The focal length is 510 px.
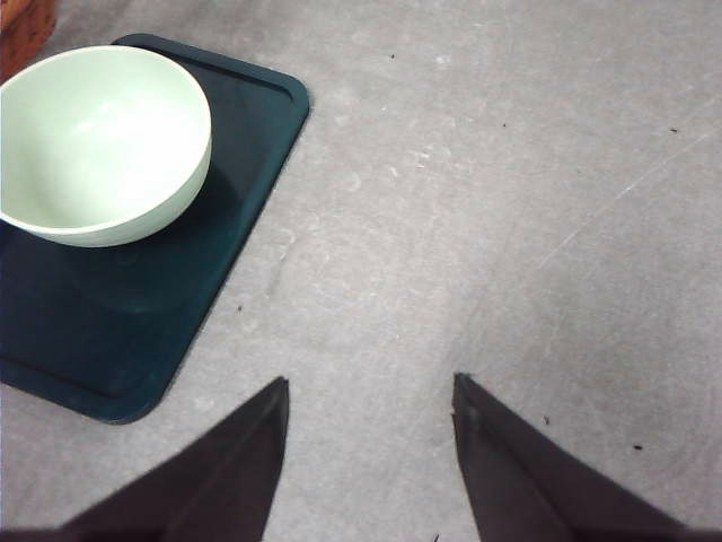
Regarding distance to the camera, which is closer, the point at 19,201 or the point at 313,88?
the point at 19,201

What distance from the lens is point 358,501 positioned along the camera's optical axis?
276 mm

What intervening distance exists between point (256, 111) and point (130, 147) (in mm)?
92

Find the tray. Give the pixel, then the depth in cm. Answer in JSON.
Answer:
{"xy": [135, 304], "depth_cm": 31.3}

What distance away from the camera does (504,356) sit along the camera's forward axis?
315 millimetres

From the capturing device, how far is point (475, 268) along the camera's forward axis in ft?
1.114

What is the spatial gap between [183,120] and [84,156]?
7.2cm

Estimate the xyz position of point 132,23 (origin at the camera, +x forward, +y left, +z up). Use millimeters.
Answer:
(416, 193, 200)

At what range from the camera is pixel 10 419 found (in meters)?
0.285

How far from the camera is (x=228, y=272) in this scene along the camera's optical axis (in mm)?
329

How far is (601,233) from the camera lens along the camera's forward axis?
0.356 meters

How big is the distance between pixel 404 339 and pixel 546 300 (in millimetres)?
97

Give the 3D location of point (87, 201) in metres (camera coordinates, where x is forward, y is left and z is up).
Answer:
(0.332, 0.183, 0.044)

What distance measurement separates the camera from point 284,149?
36.3 cm

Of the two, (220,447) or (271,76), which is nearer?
(220,447)

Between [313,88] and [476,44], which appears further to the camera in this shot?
[476,44]

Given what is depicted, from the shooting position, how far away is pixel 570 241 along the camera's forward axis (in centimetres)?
35.2

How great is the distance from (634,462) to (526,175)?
199 millimetres
